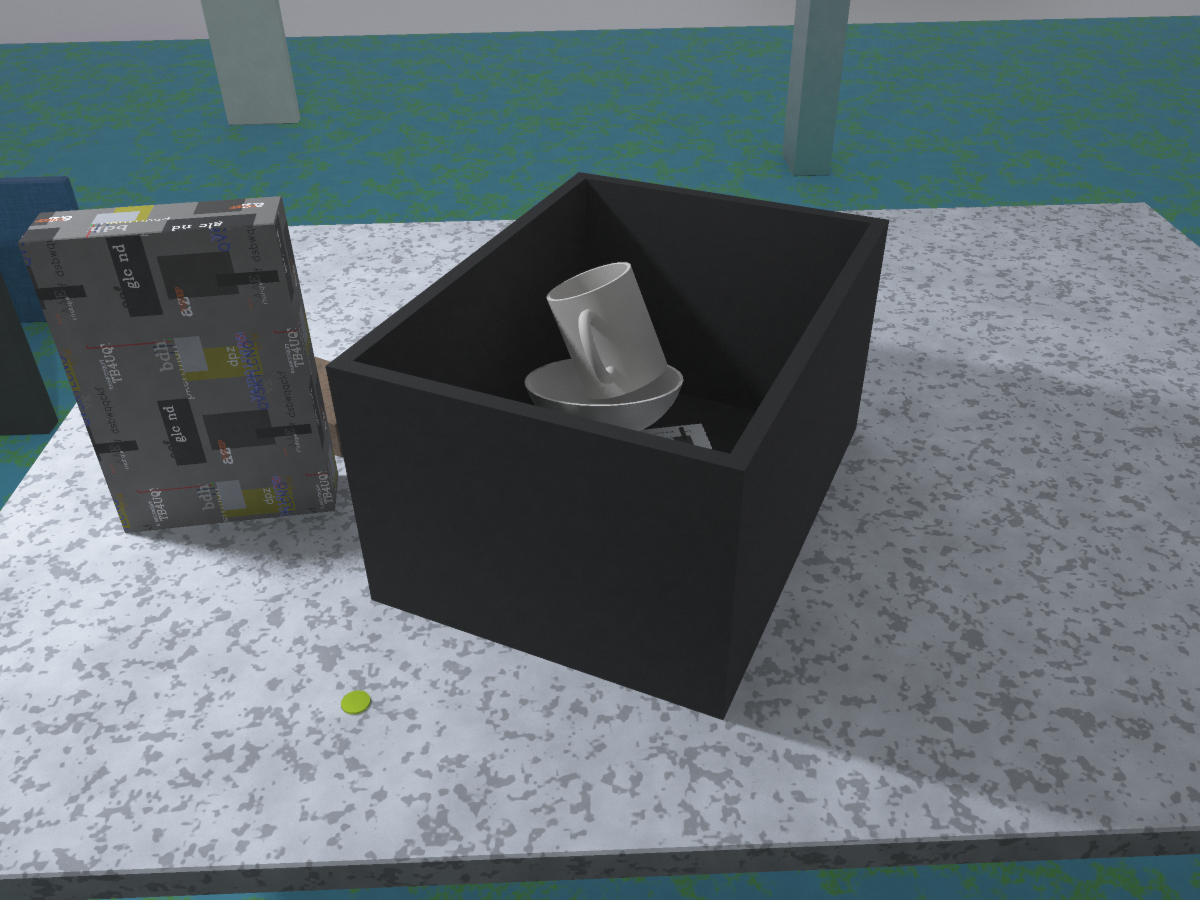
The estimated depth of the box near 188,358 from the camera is 81 centimeters.
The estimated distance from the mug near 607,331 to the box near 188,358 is 34 centimeters.
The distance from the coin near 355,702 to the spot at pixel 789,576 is 36 centimeters.
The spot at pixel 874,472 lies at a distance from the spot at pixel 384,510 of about 46 centimeters.
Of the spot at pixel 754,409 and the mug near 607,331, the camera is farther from the spot at pixel 754,409.
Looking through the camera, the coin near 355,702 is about 74 centimeters away.
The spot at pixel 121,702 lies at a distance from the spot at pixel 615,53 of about 433 centimeters.
